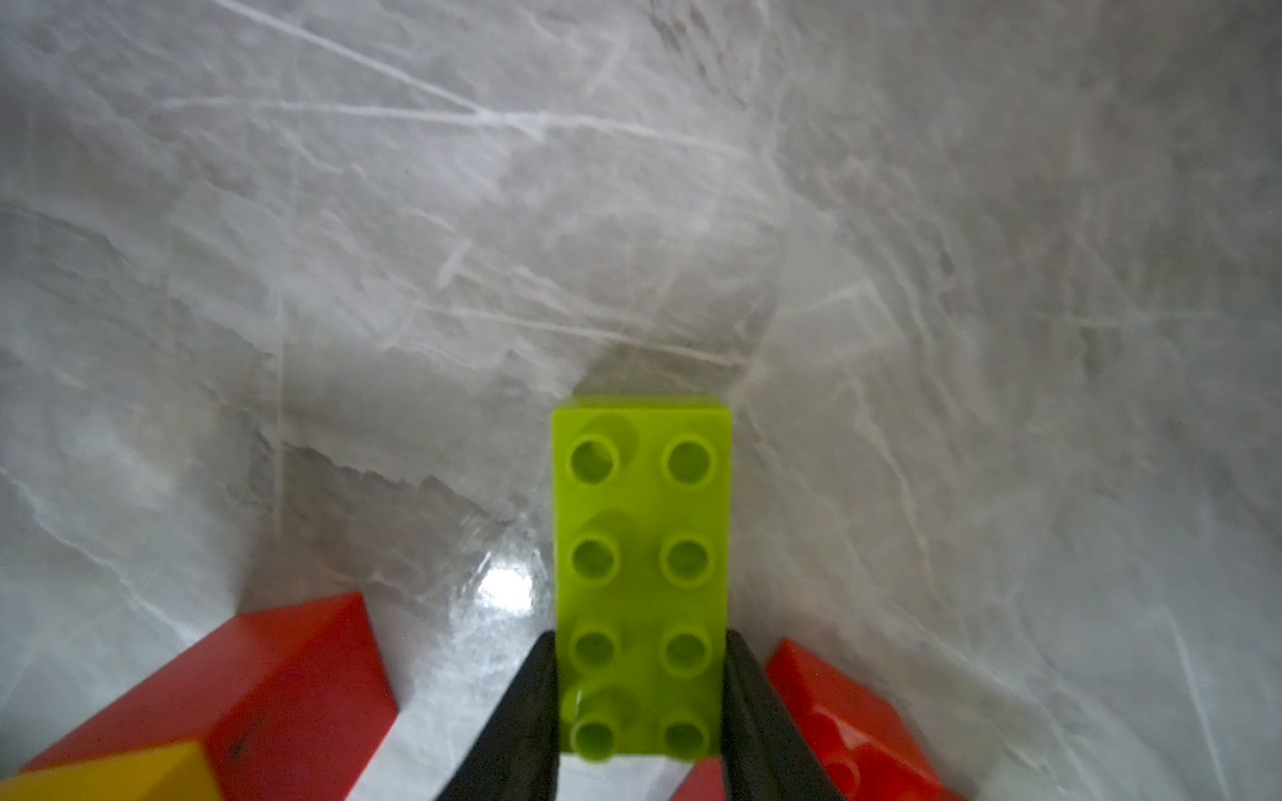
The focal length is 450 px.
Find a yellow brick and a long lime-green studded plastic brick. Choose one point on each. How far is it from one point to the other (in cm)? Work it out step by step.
Yellow brick: pixel (157, 774), depth ≈ 6.3 cm
Long lime-green studded plastic brick: pixel (638, 452), depth ≈ 7.8 cm
Difference across the image ≈ 7.9 cm
Depth difference = 7.8 - 6.3 = 1.5 cm
Total distance = √(difference across the image² + depth difference²) = √(7.9² + 1.5²) = 8.0 cm
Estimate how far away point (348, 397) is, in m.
0.10
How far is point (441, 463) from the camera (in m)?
0.10
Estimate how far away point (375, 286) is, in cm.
9.5
